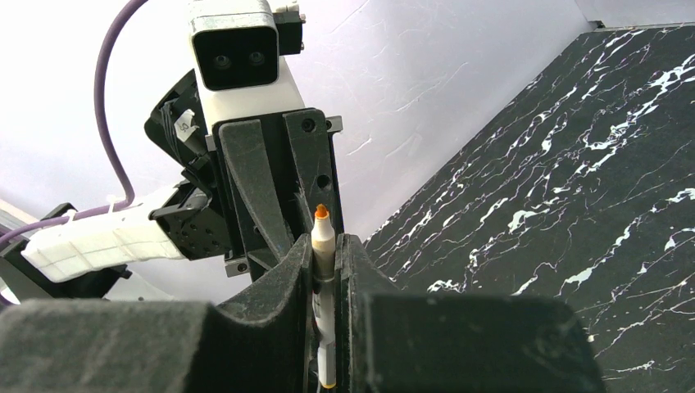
Between the spot at [341, 248] and the spot at [192, 187], the lens is nearest to the spot at [341, 248].
Seen from the camera, the spot at [134, 127] lies at a depth of 64 cm.
Of the spot at [366, 37] and the spot at [471, 268], the camera is farther from the spot at [366, 37].
